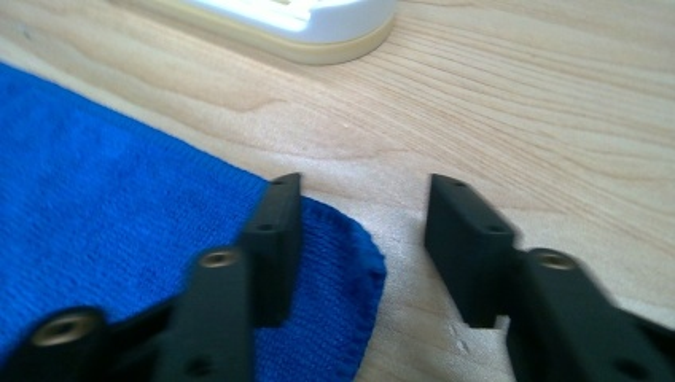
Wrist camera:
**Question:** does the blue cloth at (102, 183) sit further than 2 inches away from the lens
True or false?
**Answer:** true

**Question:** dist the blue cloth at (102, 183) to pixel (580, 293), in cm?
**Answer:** 14.3

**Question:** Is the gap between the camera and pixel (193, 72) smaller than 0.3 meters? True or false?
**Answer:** true

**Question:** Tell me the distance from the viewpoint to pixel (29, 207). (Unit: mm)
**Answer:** 120

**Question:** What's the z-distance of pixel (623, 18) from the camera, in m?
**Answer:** 0.159

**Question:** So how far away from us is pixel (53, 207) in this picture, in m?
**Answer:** 0.120

